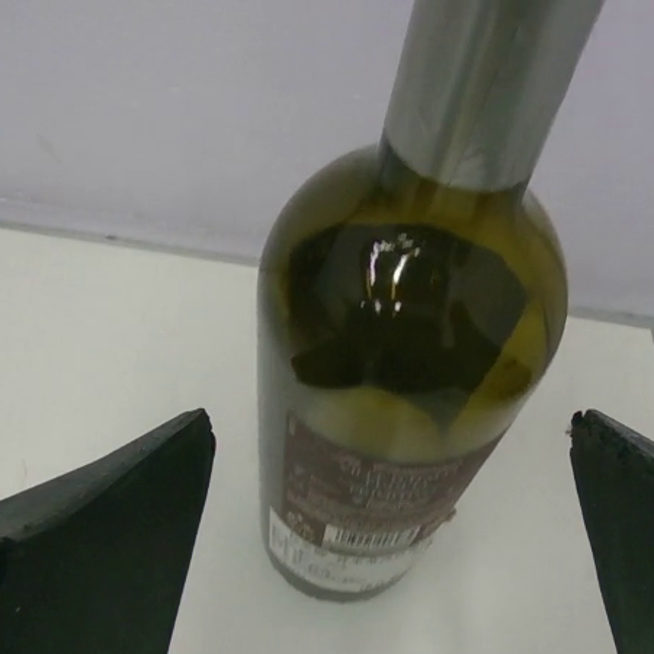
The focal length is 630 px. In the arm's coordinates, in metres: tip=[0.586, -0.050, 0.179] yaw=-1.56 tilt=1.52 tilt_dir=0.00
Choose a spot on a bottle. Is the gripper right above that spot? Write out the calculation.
Bottle: pixel (414, 272)
Spot straight below the gripper: (389, 421)
Offset right in the picture ≈ -0.004 m
Offset up in the picture ≈ 0.009 m
Picture right, in the arm's axes = (cos(yaw), sin(yaw)) = (cos(-1.56), sin(-1.56)) = (0.011, -1.000)
Picture up, in the arm's axes = (-sin(yaw), cos(yaw)) = (1.000, 0.011)
Move = offset right * picture right + offset up * picture up = -0.004 * (0.011, -1.000) + 0.009 * (1.000, 0.011) = (0.009, 0.004) m
Goal = tip + move = (0.586, -0.050) + (0.009, 0.004) = (0.595, -0.046) m
Distance to move = sqrt(0.009^2 + 0.004^2) = 0.010 m
Lined up (within 0.02 m)? 0.010 < 0.02, so yes
